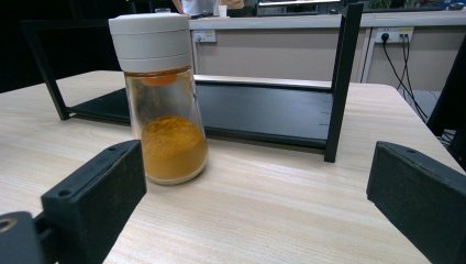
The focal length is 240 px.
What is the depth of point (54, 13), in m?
1.210
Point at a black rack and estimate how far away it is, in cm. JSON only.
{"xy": [290, 114], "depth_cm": 41.4}
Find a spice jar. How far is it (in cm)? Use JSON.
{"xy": [151, 37], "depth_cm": 19.9}
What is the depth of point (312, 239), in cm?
19.8
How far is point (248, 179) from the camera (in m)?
0.272
